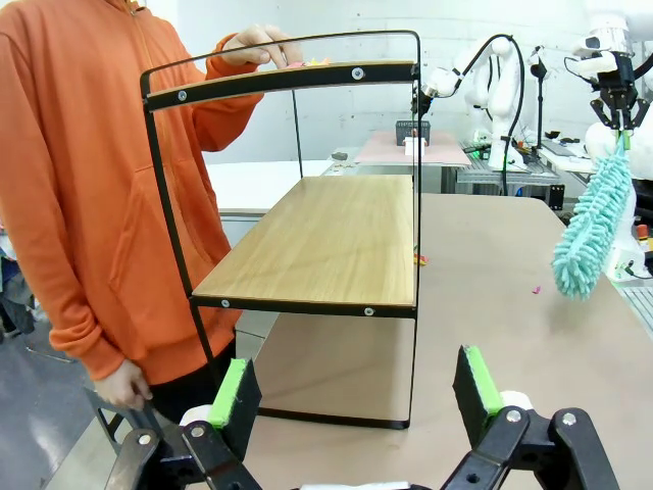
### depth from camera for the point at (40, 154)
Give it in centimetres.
32 centimetres

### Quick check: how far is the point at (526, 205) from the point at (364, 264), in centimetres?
78 centimetres

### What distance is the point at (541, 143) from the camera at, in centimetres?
210 centimetres

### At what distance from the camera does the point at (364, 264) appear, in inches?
14 inches

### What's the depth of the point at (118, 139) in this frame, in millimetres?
393 millimetres

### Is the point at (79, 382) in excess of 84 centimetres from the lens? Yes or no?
yes

